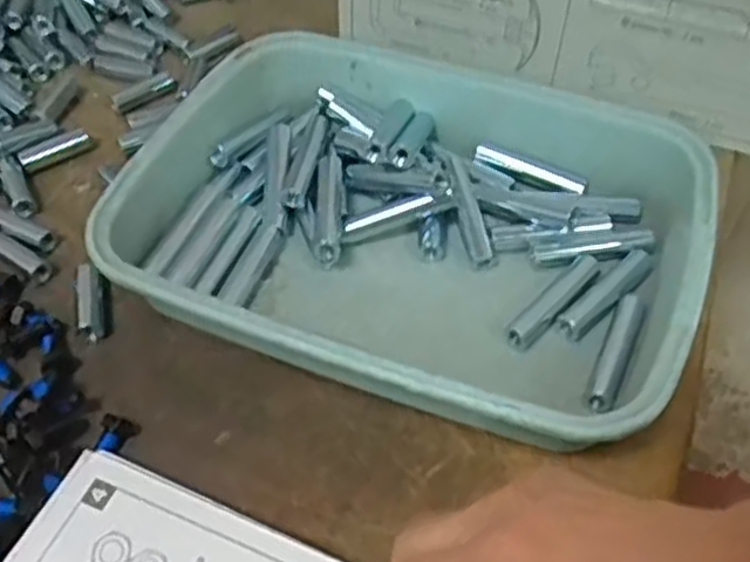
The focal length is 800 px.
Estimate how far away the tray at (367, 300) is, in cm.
46.7
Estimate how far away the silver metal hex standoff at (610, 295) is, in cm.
45.7
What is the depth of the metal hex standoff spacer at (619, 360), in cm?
43.0
